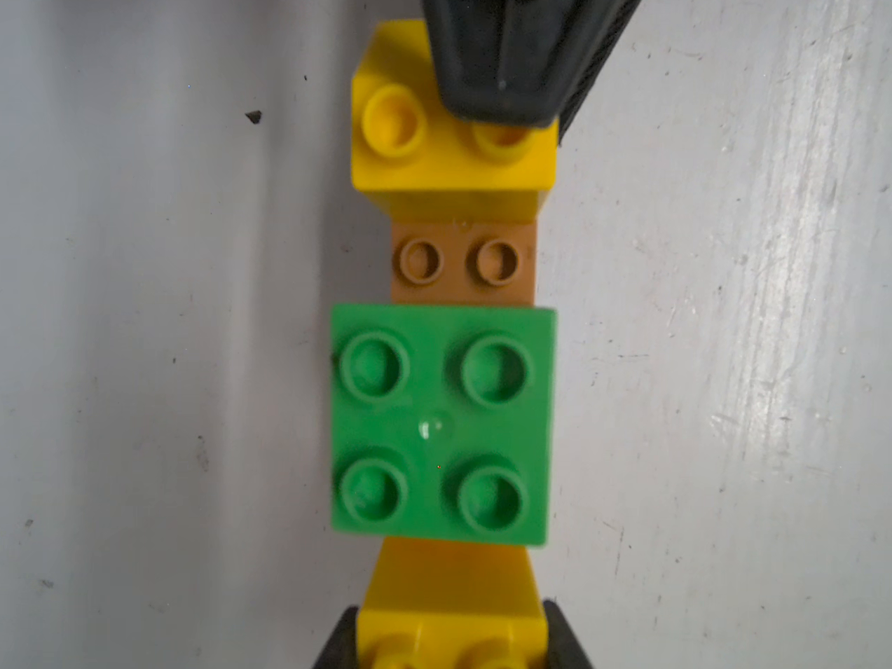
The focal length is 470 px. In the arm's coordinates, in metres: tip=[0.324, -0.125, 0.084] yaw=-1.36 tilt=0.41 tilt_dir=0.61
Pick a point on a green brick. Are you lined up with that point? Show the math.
Green brick: pixel (439, 426)
Where the gripper would land: (444, 623)
Offset right in the picture ≈ 0.002 m
Offset up in the picture ≈ 0.041 m
Picture right, in the arm's axes = (cos(yaw), sin(yaw)) = (cos(-1.36), sin(-1.36)) = (0.209, -0.978)
Picture up, in the arm's axes = (-sin(yaw), cos(yaw)) = (0.978, 0.209)
Move = offset right × picture right + offset up × picture up = 0.002 × (0.209, -0.978) + 0.041 × (0.978, 0.209) = (0.041, 0.007) m
Goal = tip + move = (0.324, -0.125) + (0.041, 0.007) = (0.365, -0.118) m
Length of the move = √(0.041² + 0.007²) = 0.042 m
Lined up (within 0.02 m)? 0.042 ≥ 0.02, so no
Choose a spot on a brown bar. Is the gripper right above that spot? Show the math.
Brown bar: pixel (460, 263)
Where the gripper would land: (444, 623)
Offset right in the picture ≈ 0.003 m
Offset up in the picture ≈ 0.068 m
Picture right, in the arm's axes = (cos(yaw), sin(yaw)) = (cos(-1.36), sin(-1.36)) = (0.209, -0.978)
Picture up, in the arm's axes = (-sin(yaw), cos(yaw)) = (0.978, 0.209)
Move = offset right × picture right + offset up × picture up = 0.003 × (0.209, -0.978) + 0.068 × (0.978, 0.209) = (0.067, 0.011) m
Goal = tip + move = (0.324, -0.125) + (0.067, 0.011) = (0.391, -0.114) m
Length of the move = √(0.067² + 0.011²) = 0.068 m
Lined up (within 0.02 m)? 0.068 ≥ 0.02, so no
